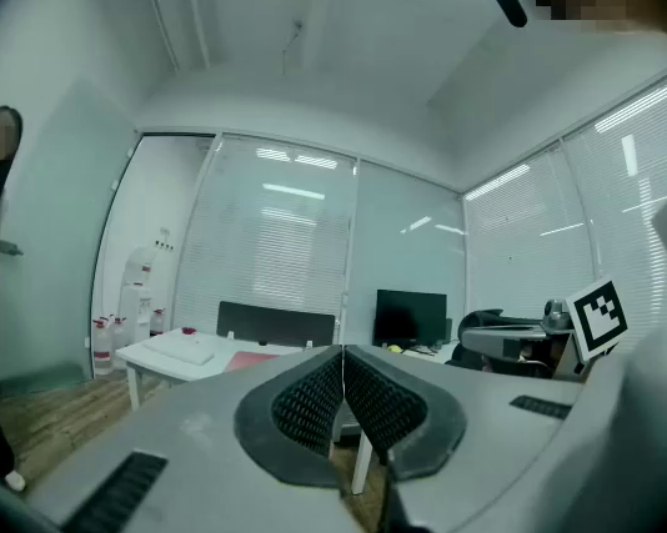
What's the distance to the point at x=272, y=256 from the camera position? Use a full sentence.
The range from the camera to the point at x=272, y=256 is 128.9 centimeters.
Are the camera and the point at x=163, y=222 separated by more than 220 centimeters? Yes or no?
No
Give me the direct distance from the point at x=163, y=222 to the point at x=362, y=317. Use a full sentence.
In the real scene, the point at x=163, y=222 and the point at x=362, y=317 are separated by 180.8 centimeters, point to point.
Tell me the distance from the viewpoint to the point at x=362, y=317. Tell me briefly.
The depth of the point at x=362, y=317 is 138.2 centimeters.
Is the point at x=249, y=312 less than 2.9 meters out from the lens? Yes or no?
Yes
